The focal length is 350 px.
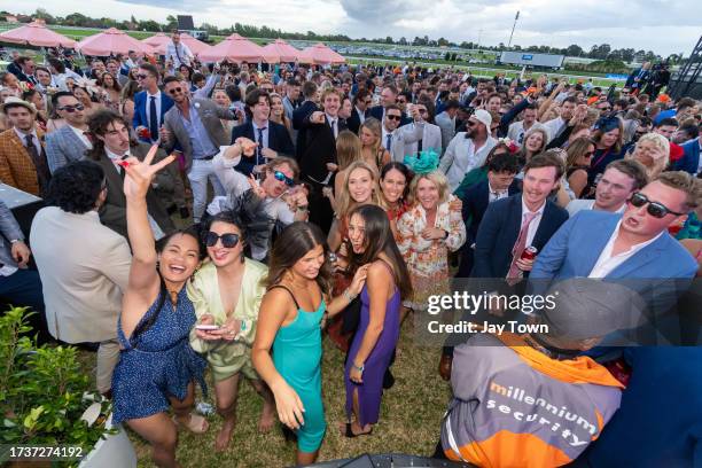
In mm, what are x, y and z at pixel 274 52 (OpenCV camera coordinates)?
(-3546, -8453, 16188)

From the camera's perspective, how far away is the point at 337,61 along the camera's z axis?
54.6 ft

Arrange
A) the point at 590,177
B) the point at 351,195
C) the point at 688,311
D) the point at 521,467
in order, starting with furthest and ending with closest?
1. the point at 590,177
2. the point at 351,195
3. the point at 688,311
4. the point at 521,467

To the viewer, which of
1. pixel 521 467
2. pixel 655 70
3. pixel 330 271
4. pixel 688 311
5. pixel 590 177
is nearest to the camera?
pixel 521 467

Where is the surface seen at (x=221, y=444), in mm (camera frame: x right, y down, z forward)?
(-1129, 1841, 3045)

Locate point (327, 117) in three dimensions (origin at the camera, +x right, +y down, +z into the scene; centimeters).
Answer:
(-41, -201, 602)

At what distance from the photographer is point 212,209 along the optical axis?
3.31m

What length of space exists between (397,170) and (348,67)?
20696mm

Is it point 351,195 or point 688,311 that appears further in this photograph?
point 351,195

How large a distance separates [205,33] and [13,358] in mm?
46618

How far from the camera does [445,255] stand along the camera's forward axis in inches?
153

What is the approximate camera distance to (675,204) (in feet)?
7.41

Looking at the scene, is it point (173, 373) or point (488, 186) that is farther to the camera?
point (488, 186)

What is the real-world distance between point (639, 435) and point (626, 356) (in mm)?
669

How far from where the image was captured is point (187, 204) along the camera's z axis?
7.12 m

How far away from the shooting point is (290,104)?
8.47 metres

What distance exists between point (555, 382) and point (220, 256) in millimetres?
2037

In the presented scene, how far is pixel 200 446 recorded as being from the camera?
3.06 meters

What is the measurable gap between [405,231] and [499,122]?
5.44 meters

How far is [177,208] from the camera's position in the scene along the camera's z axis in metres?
7.05

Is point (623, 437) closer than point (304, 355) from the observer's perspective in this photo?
Yes

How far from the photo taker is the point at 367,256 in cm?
255

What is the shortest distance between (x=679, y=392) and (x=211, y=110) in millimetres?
6312
